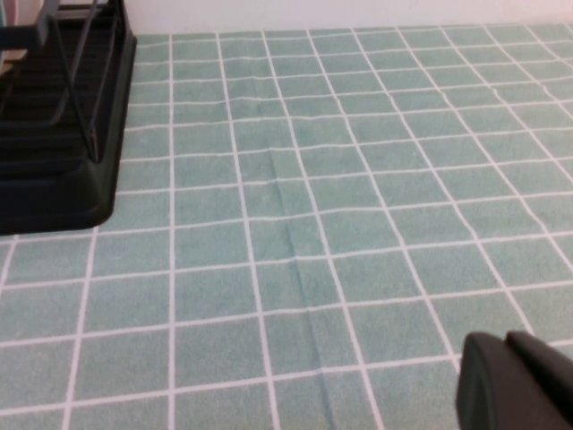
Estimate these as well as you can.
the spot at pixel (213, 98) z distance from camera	19.4 inches
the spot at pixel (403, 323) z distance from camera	12.6 inches
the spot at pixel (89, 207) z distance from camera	14.2 inches
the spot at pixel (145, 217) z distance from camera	14.8 inches
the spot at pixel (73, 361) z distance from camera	11.6 inches
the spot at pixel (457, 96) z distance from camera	20.1 inches
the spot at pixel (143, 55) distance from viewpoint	21.5 inches
